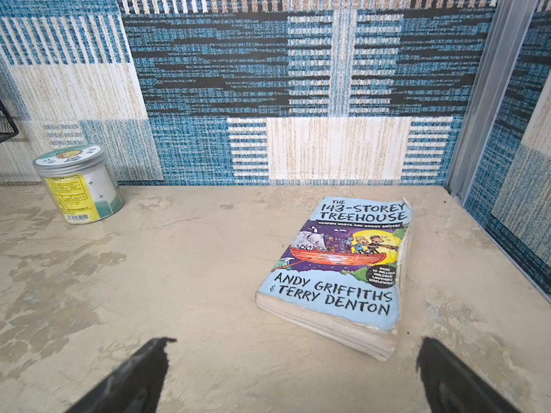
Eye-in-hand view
Estimate how far from the lens point (443, 85) is.
Roughly 40.8 centimetres.
Camera-to-point (261, 369) range?
Roughly 21.3 centimetres.
Estimate the camera's range to point (464, 171).
Roughly 43.5 centimetres.
does the pale blue paperback book seen at (344, 269) sit further than 20 centimetres away from the lens
Yes.
From where the camera sits, does point (426, 113) lie nearer than point (0, 279)?
No.
Is point (524, 330) more distant from the camera than 50 centimetres?
No.
